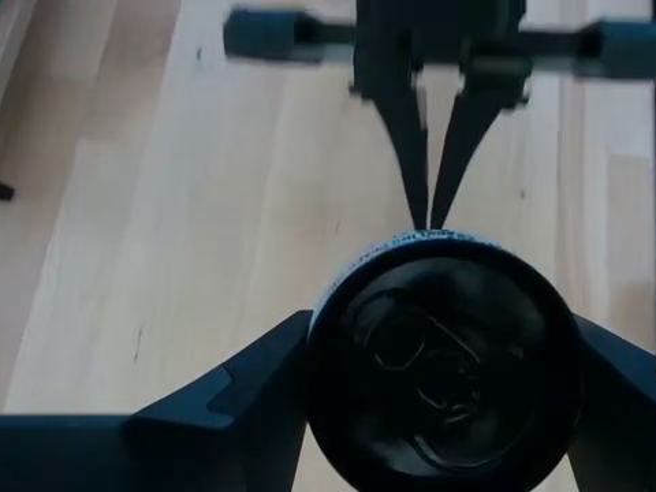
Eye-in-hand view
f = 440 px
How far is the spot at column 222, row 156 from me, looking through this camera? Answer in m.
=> 0.351
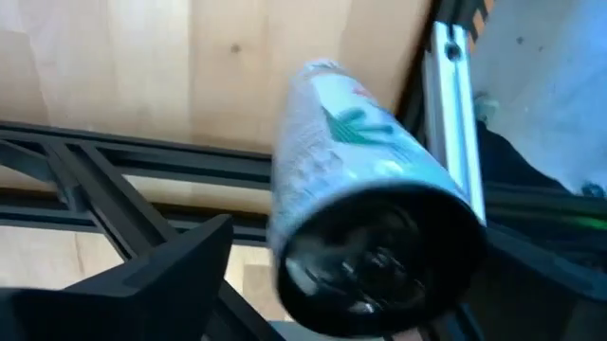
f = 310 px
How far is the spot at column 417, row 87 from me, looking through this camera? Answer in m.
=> 0.227
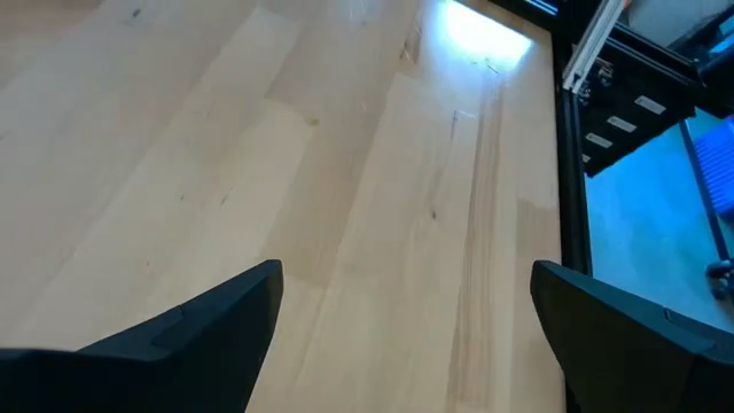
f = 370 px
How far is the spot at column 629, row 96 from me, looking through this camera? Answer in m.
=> 0.538
